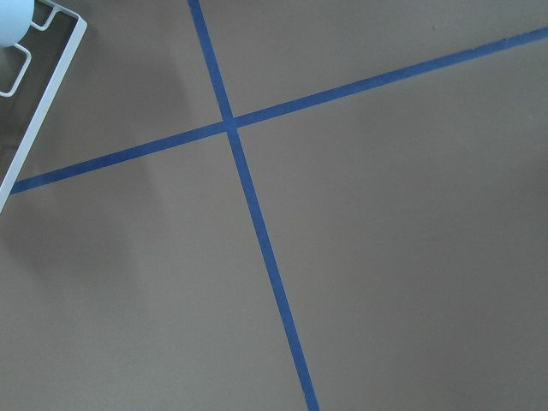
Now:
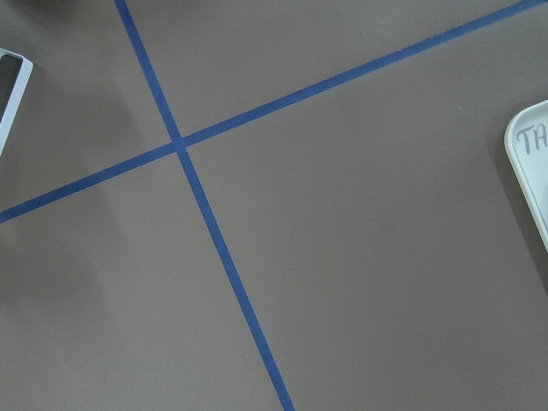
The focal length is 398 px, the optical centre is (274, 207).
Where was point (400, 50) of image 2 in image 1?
[473, 49]
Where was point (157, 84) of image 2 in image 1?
[213, 58]
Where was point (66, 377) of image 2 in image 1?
[89, 351]
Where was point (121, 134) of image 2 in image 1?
[171, 107]
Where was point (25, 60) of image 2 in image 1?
[80, 19]
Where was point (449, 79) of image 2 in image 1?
[522, 85]
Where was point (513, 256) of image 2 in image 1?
out of view
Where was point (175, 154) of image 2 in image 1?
[224, 134]
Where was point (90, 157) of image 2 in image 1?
[136, 128]
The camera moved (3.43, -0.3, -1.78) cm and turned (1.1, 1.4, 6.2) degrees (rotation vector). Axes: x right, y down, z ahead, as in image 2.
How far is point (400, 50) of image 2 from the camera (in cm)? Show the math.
Match in image 1: (473, 49)
Lens distortion: small
With the camera's turn undone = (473, 49) rotated by (-1.1, -1.4, -6.2) degrees = (442, 40)
Parallax in x = 442 − 400 = 42 px
Pixels from centre = 442 − 274 = 168 px
Depth = (focal length × move right − pixels from centre × move ahead) ÷ parallax = (398 × 3.43 − 168 × (-1.78)) ÷ 42 = (1365.14 − (-299.04)) ÷ 42 = 1664.18 ÷ 42 = 39.6 cm
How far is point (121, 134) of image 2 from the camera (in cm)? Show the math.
Match in image 1: (171, 107)
Lens distortion: small
With the camera's turn undone = (171, 107) rotated by (-1.1, -1.4, -6.2) degrees = (151, 127)
Parallax in x = 151 − 121 = 30 px
Pixels from centre = 151 − 274 = -123 px
Depth = (focal length × move right − pixels from centre × move ahead) ÷ parallax = (398 × 3.43 − (-123) × (-1.78)) ÷ 30 = (1365.14 − 218.94) ÷ 30 = 1146.2 ÷ 30 = 38.2 cm
